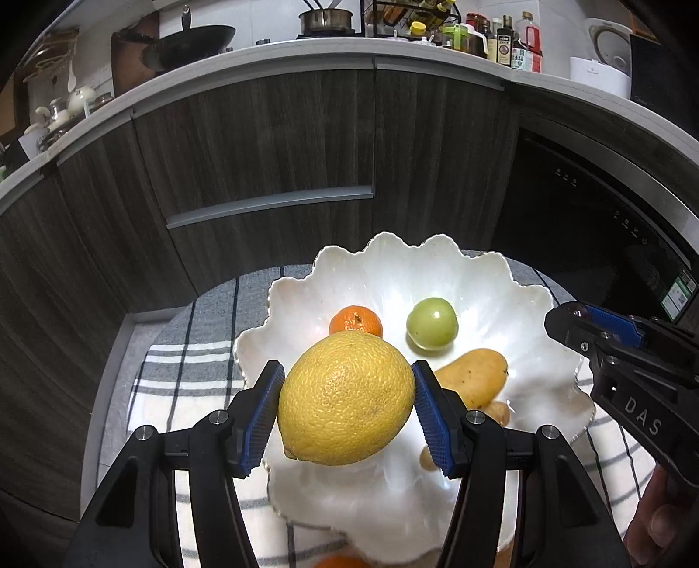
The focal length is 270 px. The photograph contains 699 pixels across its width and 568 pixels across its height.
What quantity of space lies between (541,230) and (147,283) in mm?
1208

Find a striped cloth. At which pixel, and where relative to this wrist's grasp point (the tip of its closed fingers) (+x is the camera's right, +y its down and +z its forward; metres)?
(188,380), offset (-0.163, 0.052, 0.102)

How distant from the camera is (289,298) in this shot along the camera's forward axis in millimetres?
233

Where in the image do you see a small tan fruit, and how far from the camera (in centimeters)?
(498,413), 17.3 centimeters

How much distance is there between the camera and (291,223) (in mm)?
697

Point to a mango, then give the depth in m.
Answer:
[474,376], 0.186 m

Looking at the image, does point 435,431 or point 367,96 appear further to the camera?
point 367,96

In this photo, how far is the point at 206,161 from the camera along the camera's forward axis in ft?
1.741

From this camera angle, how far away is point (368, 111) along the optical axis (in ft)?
1.683

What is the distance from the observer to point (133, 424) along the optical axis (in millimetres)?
188

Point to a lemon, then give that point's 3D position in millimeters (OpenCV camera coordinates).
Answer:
(346, 399), at (0, 35, 87)

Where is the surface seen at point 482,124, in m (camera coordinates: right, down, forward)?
(0.364, -0.460, 0.541)

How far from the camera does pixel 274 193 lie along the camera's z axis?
2.079ft

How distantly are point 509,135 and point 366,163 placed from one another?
16.76 inches

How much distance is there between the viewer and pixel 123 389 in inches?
26.91

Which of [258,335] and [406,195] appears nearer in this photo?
[258,335]

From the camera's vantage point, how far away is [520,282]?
0.319 meters

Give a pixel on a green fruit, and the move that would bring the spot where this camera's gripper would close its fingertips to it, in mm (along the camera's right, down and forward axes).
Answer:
(433, 323), offset (74, -12, 89)

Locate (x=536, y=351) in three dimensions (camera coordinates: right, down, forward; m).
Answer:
(0.180, 0.052, 0.206)

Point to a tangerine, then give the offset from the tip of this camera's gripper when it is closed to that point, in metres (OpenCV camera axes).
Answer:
(356, 321), offset (0.009, -0.014, 0.095)

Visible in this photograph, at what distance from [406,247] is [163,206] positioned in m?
0.669

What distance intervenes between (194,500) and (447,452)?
69 mm

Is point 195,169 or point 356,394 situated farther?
point 195,169
